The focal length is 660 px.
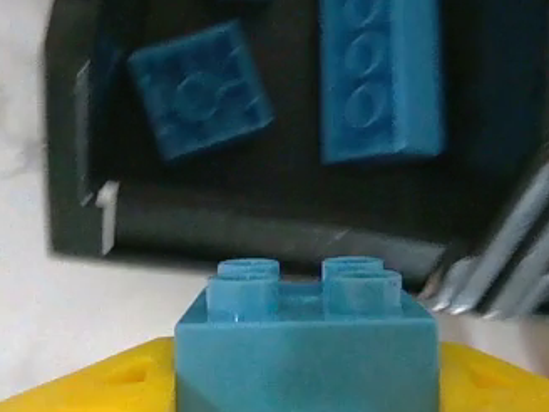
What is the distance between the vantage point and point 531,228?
0.545ft

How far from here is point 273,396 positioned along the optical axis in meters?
0.081

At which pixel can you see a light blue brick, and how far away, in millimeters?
(305,391), 80 millimeters

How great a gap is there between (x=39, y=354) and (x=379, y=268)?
13.8 centimetres

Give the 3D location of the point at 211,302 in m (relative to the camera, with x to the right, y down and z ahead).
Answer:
(-0.008, 0.013, 0.087)

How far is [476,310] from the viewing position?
7.58 inches

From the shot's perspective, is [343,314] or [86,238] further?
[86,238]

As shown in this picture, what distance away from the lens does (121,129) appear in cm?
18.8

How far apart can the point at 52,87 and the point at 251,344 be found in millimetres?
83

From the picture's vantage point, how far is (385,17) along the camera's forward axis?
0.195 meters

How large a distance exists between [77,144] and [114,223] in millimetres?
29

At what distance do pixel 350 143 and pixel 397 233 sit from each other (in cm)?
4.1

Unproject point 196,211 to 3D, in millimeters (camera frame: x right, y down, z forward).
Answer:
(-20, 1, 170)

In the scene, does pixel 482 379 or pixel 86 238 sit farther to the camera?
pixel 86 238

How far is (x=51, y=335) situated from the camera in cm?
20.1

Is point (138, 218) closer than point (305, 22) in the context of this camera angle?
Yes

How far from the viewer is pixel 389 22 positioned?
0.638 ft

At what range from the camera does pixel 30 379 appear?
199 mm
